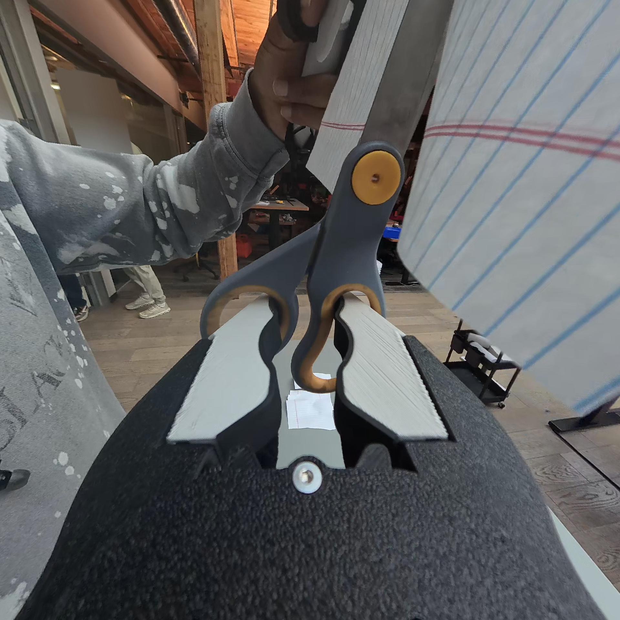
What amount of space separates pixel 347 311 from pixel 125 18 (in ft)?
18.217

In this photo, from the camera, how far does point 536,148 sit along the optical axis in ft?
0.201

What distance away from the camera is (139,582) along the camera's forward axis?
39 millimetres

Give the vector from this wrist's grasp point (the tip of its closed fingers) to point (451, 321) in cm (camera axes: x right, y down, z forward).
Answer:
(160.2, 14.0, 278.4)

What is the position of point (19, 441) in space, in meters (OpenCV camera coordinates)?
(-0.215, 0.097, 0.192)

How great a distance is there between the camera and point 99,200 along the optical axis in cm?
30.1

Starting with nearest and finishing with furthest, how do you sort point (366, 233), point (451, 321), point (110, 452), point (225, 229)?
point (110, 452), point (366, 233), point (225, 229), point (451, 321)

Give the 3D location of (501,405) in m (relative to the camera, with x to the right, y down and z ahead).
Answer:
(1.336, 0.666, 1.810)

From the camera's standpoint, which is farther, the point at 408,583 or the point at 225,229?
the point at 225,229

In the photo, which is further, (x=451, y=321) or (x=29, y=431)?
(x=451, y=321)

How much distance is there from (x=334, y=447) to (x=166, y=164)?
26.68 inches

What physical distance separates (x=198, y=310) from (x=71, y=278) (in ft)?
4.743

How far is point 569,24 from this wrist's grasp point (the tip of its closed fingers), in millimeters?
121

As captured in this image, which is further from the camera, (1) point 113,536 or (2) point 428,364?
(2) point 428,364

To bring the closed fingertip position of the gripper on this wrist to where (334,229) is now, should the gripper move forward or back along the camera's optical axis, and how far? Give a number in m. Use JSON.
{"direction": "back", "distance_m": 0.051}

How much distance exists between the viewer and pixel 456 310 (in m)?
0.078

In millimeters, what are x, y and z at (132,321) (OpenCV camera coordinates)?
(-1720, 111, 2526)

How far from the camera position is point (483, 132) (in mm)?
74

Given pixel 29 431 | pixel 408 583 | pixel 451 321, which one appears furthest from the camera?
pixel 451 321

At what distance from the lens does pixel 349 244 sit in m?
0.105

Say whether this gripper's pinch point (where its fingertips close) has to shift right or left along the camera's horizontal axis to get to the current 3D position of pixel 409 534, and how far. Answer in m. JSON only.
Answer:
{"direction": "right", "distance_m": 0.017}

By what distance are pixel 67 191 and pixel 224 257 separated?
2.678 m

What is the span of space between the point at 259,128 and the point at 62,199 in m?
0.225

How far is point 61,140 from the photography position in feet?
7.149

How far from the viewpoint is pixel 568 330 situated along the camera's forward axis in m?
0.056

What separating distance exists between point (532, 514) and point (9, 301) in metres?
0.329

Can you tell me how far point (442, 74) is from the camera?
0.091m
